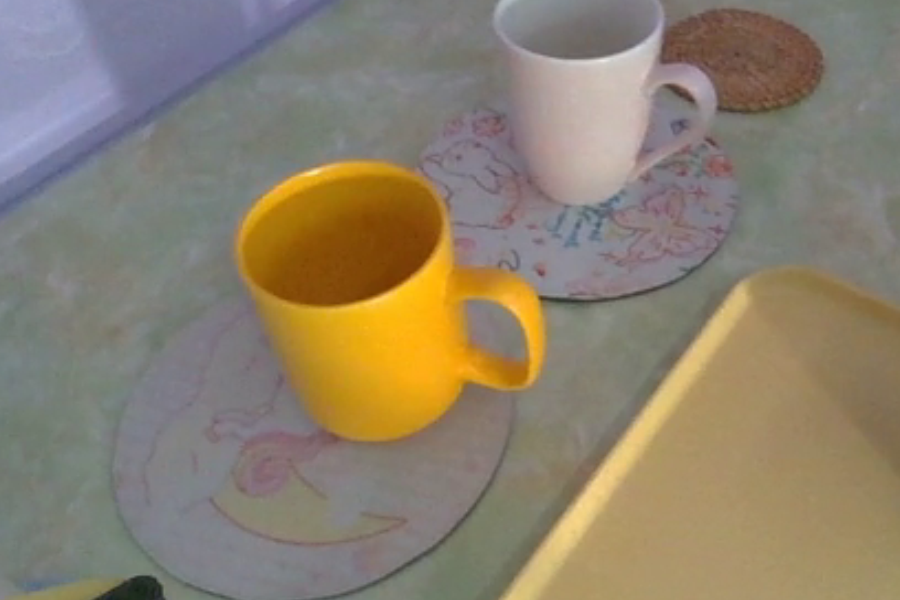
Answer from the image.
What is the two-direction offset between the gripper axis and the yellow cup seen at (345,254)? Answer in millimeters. 105 mm left, then 94 mm down
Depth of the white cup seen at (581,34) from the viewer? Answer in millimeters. approx. 457 mm
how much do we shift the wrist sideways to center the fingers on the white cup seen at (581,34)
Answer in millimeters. 5 mm left
